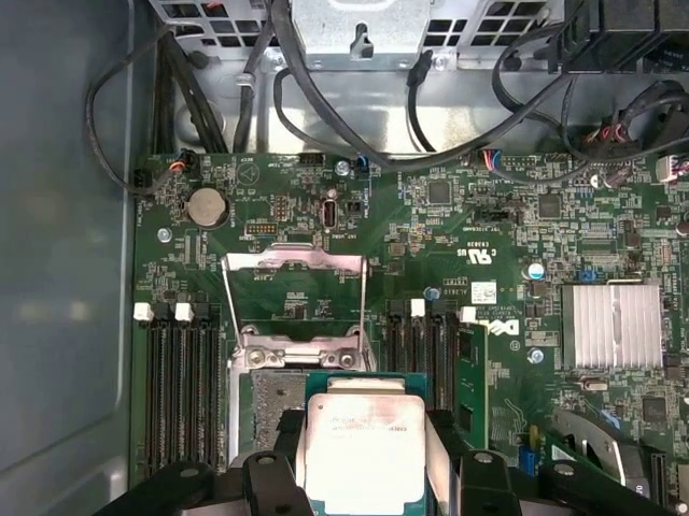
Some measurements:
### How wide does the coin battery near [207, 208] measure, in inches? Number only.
0.8

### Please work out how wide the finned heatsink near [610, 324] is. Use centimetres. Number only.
4.6

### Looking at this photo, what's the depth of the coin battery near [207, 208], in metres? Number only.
0.222

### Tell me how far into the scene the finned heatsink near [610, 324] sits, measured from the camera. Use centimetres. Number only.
21.0

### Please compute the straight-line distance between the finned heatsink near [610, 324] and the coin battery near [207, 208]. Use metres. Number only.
0.212

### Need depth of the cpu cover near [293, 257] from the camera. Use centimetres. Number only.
22.1

